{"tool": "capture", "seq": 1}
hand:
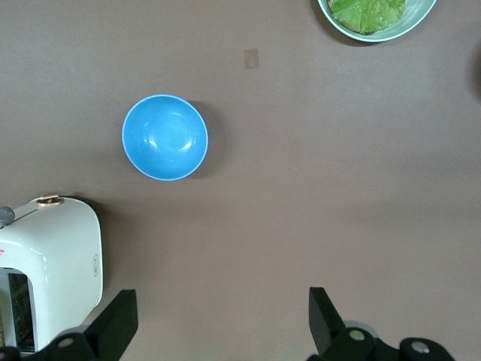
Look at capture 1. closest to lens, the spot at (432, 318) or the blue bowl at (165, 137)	The blue bowl at (165, 137)
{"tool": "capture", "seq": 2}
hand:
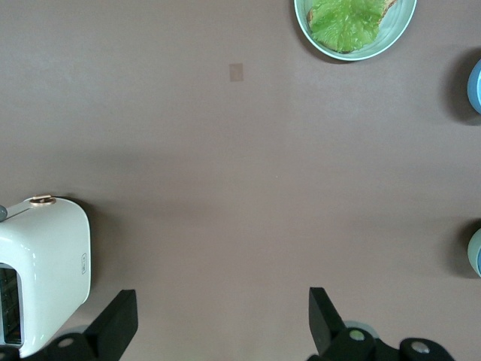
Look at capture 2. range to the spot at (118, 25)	49.1 cm
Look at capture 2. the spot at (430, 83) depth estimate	51.4 cm
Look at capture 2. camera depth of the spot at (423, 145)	54.0 cm
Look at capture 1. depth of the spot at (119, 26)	46.4 cm
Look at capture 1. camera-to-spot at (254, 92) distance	49.1 cm
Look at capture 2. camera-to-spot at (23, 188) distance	55.6 cm
